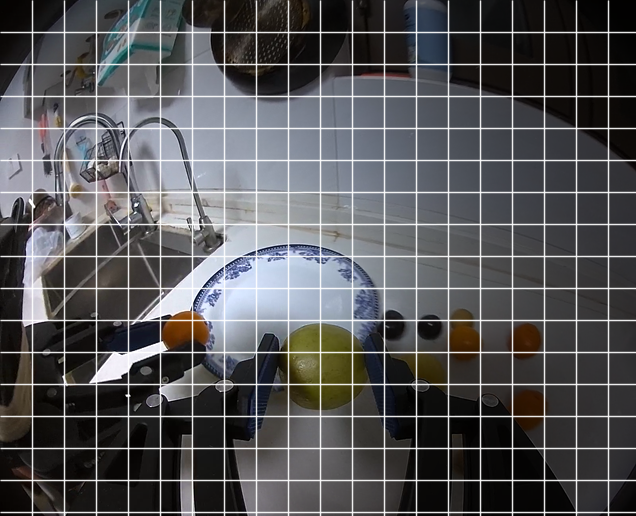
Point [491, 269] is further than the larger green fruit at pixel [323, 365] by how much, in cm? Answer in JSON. {"value_cm": 20.1}
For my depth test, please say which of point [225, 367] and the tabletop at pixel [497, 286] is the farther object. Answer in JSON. {"value": "tabletop at pixel [497, 286]"}
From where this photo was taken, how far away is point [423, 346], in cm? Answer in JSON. {"value_cm": 22.9}
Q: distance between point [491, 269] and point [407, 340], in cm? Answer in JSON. {"value_cm": 19.8}
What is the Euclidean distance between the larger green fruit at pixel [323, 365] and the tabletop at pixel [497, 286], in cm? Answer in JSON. {"value_cm": 30.6}
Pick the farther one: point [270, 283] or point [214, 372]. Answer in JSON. {"value": "point [270, 283]"}
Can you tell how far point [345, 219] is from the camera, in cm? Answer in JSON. {"value_cm": 37.5}
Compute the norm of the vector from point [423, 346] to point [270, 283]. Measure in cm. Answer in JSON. {"value_cm": 19.7}
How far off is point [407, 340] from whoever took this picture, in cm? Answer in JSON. {"value_cm": 23.7}
